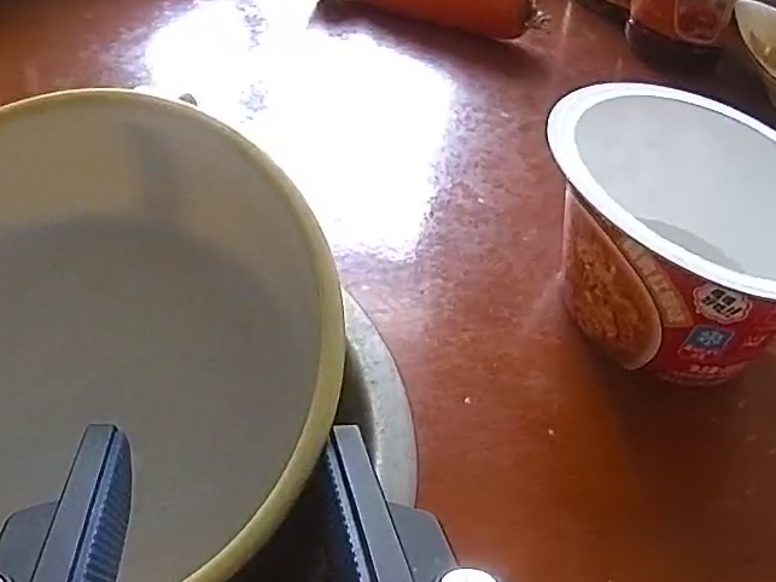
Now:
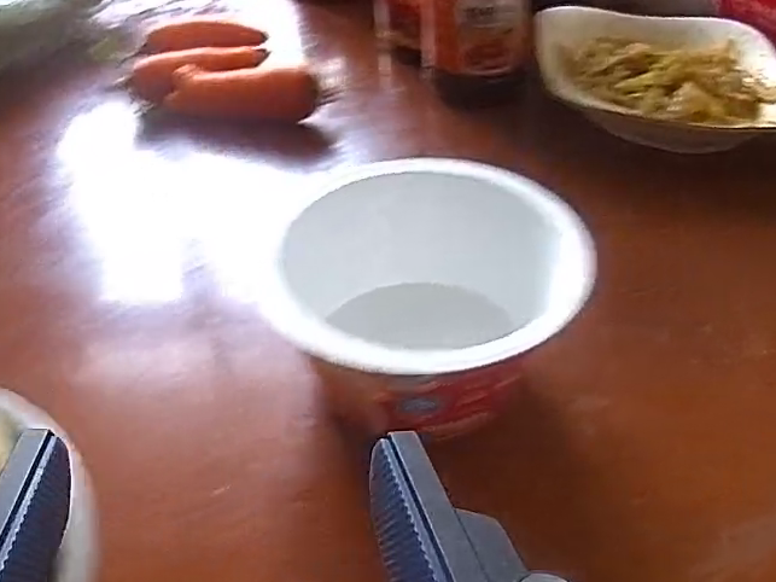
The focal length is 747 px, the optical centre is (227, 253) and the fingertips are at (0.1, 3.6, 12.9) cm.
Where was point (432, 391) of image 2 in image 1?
[731, 324]
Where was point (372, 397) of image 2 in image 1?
[665, 317]
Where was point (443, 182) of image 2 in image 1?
[715, 121]
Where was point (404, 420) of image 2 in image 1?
[687, 353]
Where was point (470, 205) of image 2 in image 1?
[743, 150]
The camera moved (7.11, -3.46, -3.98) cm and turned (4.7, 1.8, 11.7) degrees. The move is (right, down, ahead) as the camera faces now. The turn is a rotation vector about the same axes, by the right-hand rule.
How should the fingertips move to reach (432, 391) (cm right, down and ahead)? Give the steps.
Match in image 1: (731, 324)
Lens distortion: too large to triangulate
Depth ≈ 20.8 cm
Right of the camera ≈ 5.9 cm
Down from the camera ≈ 4.0 cm
From the fingertips = (right, down, depth) − fingertips = (5.9, 4.0, 20.8) − (0.1, 3.6, 12.9) = (5.8, 0.4, 7.9) cm
Would closing now pinch that exact spot? no
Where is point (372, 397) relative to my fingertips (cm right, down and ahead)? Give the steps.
Match in image 1: (665, 317)
Lens distortion: too large to triangulate
Depth ≈ 21.9 cm
Right of the camera = (x − centre x) × depth / focal length = (372 − 227) × 21.9 / 747 = 4.3 cm
Down from the camera = (y − centre y) × depth / focal length = (397 − 253) × 21.9 / 747 = 4.2 cm
From the fingertips = (right, down, depth) − fingertips = (4.3, 4.2, 21.9) − (0.1, 3.6, 12.9) = (4.2, 0.6, 9.0) cm
Would closing now pinch that exact spot? no
